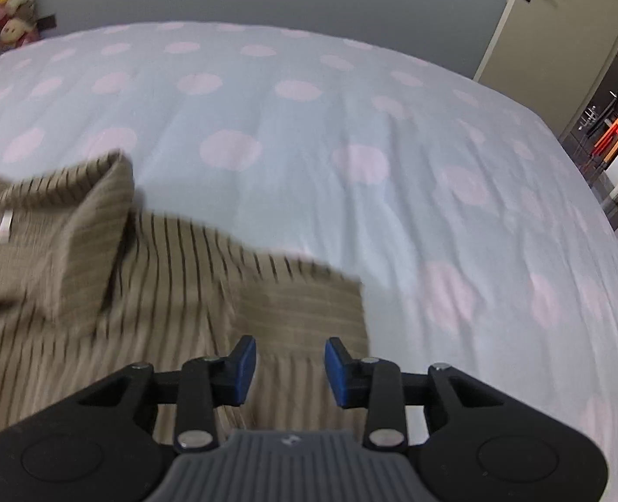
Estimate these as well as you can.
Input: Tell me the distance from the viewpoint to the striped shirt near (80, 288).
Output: approx. 20.0 cm
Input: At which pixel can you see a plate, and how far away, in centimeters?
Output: I can't see the plate here.
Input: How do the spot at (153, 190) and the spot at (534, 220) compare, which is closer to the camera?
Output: the spot at (153, 190)
